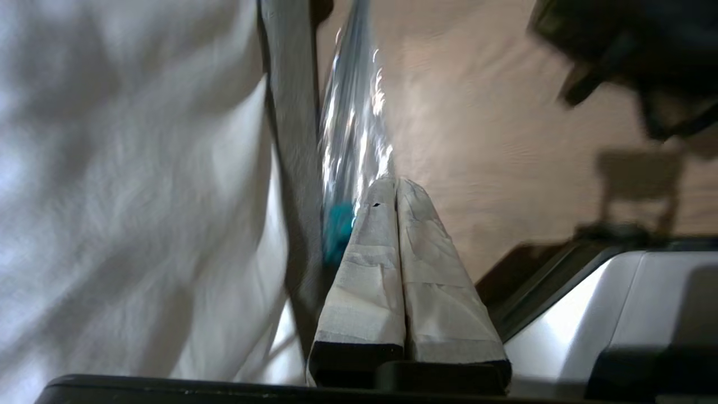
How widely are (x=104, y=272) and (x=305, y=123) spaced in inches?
10.61

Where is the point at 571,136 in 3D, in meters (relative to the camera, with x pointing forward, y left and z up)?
(0.547, -0.321, 0.107)

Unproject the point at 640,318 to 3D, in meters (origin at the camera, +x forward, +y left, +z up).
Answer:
(0.393, -0.308, -0.123)

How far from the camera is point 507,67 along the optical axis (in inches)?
21.31

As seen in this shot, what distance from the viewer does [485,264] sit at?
1.891ft

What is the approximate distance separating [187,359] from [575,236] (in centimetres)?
57.0

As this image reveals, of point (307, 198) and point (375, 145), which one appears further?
point (375, 145)

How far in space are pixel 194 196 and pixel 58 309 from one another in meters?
0.079

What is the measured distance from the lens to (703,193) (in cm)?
54.4

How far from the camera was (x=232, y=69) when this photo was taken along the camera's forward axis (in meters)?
0.217

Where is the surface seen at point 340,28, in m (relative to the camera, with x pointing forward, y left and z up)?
(0.501, 0.026, 0.246)

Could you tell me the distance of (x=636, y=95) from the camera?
53.5 cm

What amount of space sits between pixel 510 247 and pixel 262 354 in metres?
0.439

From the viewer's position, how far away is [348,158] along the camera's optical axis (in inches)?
19.52

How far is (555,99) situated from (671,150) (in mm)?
192

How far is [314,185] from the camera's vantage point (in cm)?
40.5

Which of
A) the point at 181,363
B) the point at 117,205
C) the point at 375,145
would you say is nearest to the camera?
the point at 117,205

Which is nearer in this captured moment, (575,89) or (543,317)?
(543,317)

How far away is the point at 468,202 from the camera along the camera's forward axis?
1.840 ft

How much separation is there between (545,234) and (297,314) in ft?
1.362

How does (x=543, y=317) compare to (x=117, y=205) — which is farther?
(x=543, y=317)

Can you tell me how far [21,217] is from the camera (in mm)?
101

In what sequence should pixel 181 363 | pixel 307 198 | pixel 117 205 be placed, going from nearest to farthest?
pixel 117 205 < pixel 181 363 < pixel 307 198
